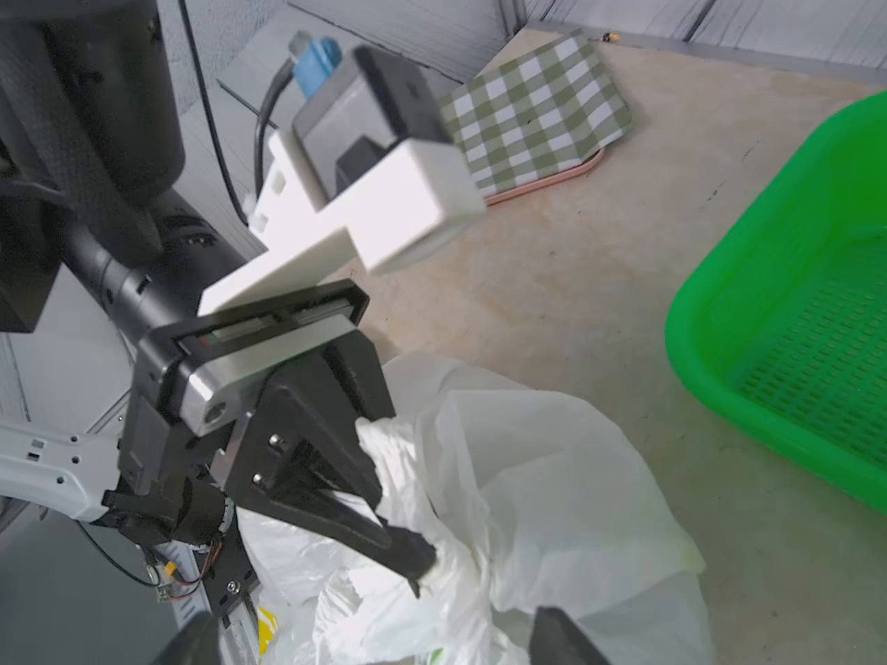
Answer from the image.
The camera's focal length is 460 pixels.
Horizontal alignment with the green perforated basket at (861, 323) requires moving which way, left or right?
Right.
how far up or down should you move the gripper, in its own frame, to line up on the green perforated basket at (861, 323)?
4.2 cm down.
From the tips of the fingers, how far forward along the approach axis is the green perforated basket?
Approx. 24.9 cm.
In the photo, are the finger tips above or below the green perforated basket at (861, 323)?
Below.
